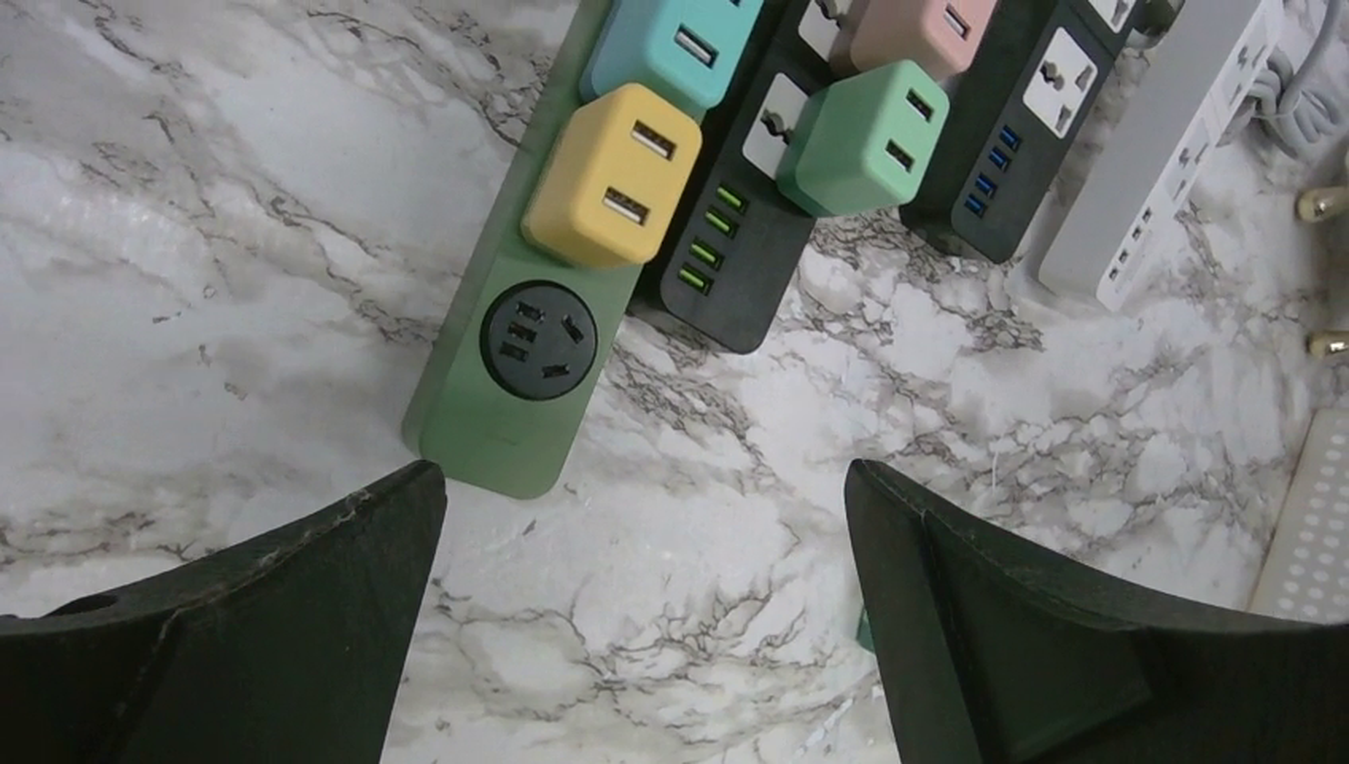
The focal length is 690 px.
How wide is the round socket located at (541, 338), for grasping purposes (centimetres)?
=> 3.5 cm
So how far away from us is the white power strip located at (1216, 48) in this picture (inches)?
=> 12.6 in
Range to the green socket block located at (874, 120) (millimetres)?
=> 207 mm
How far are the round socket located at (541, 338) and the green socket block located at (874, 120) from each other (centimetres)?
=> 12.0 cm
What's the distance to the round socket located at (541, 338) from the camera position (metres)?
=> 0.209 m
